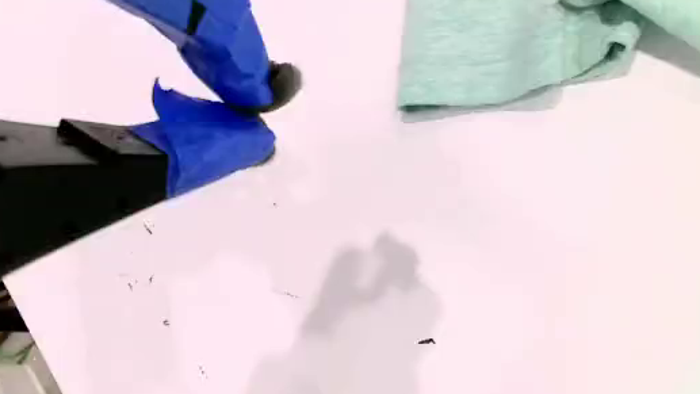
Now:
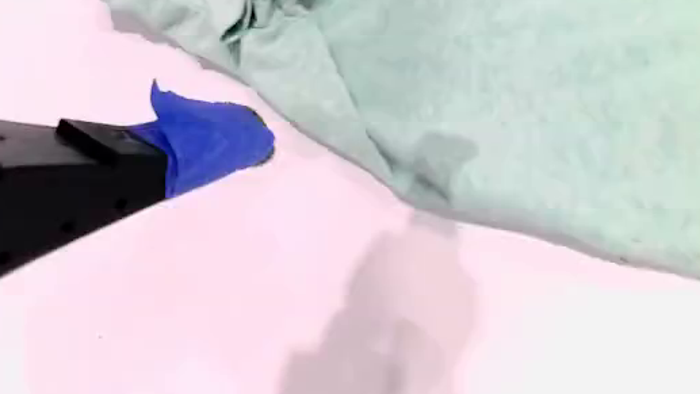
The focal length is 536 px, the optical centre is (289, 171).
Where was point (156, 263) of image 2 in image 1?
[365, 128]
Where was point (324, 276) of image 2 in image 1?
[647, 222]
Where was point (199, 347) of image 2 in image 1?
[404, 247]
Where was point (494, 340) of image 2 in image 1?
out of view
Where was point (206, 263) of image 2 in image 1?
[445, 149]
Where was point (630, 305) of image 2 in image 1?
out of view
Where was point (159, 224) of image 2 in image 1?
[382, 81]
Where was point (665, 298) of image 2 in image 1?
out of view
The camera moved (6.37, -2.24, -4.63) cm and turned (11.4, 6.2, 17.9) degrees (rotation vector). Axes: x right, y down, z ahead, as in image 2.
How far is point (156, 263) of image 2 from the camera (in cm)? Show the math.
Same point in image 1: (365, 128)
Lens distortion: small
Corrected for the turn = (365, 128) rotated by (-11.4, -6.2, -17.9) degrees = (307, 221)
Shift in x = 307 − 156 = 151 px
Pixels from centre = 307 − 289 = 18 px
Depth = (focal length × move right − pixels from centre × move ahead) ÷ shift = (536 × 6.37 − 18 × (-4.63)) ÷ 151 = (3414.32 − (-83.34)) ÷ 151 = 3497.66 ÷ 151 = 23.2 cm
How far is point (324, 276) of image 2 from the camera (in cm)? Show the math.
Same point in image 1: (647, 222)
Lens distortion: small
Corrected for the turn = (647, 222) rotated by (-11.4, -6.2, -17.9) degrees = (589, 224)
Shift in x = 589 − 324 = 265 px
Pixels from centre = 589 − 289 = 300 px
Depth = (focal length × move right − pixels from centre × move ahead) ÷ shift = (536 × 6.37 − 300 × (-4.63)) ÷ 265 = (3414.32 − (-1389)) ÷ 265 = 4803.32 ÷ 265 = 18.1 cm
